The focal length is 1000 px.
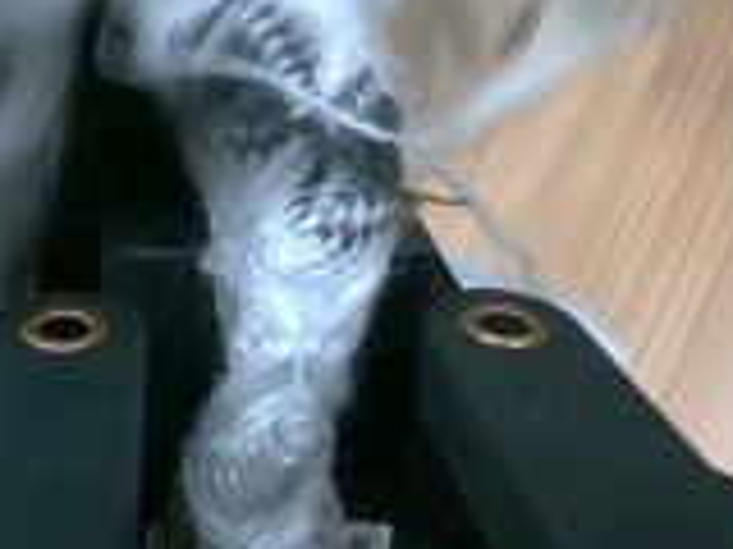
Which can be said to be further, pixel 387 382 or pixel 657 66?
pixel 657 66

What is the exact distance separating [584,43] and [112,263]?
0.512 ft

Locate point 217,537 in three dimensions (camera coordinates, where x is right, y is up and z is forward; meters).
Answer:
(-0.012, -0.021, 0.080)

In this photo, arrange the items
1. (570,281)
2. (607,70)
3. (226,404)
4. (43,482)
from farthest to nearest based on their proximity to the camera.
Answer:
(607,70)
(570,281)
(226,404)
(43,482)

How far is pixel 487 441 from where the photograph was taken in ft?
0.228

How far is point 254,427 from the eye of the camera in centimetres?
8.0

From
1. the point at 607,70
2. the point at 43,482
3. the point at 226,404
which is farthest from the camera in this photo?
the point at 607,70

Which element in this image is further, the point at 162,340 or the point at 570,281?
the point at 570,281

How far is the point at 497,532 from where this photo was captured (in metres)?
0.068

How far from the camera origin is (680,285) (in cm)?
19.0

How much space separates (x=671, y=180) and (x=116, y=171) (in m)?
0.136

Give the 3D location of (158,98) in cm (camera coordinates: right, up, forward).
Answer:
(-1.9, 1.6, 8.7)

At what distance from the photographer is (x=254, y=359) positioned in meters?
0.081

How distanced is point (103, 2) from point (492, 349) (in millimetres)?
42

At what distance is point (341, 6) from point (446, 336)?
2.8 cm

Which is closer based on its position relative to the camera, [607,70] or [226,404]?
[226,404]

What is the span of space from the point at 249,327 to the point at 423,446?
17 mm

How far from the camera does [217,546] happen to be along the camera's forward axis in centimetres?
8.0

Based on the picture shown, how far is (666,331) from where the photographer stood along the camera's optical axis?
18.5cm

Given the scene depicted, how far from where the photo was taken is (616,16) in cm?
22.1

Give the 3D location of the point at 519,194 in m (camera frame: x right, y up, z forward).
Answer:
(0.028, 0.016, 0.199)

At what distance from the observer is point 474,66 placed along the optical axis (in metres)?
0.199

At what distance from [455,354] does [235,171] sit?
24 mm
